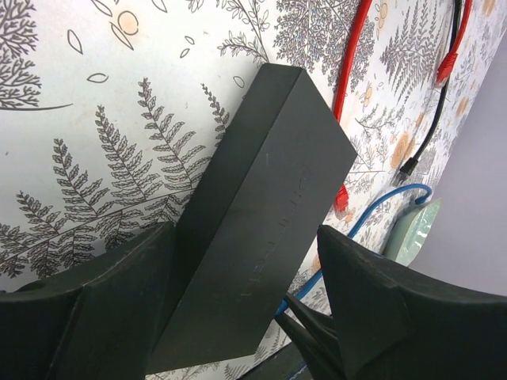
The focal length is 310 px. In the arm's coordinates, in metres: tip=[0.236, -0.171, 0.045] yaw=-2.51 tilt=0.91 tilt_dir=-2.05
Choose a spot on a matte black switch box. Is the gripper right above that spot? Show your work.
Matte black switch box: pixel (282, 161)
Going straight down, the gripper lands at: (239, 227)
Offset right in the picture ≈ 0.031 m
Offset up in the picture ≈ 0.025 m
Picture right, in the arm's axes = (cos(yaw), sin(yaw)) = (cos(-2.51), sin(-2.51)) = (-0.807, -0.590)
Picture up, in the arm's axes = (-sin(yaw), cos(yaw)) = (0.590, -0.807)
Move = offset right × picture right + offset up × picture up = 0.031 × (-0.807, -0.590) + 0.025 × (0.590, -0.807) = (-0.010, -0.038) m
Target = tip + move = (0.236, -0.171) + (-0.010, -0.038) = (0.226, -0.209) m
Distance to move = √((-0.010)² + (-0.038)²) = 0.039 m
Lined up (within 0.02 m)? 0.039 ≥ 0.02, so no
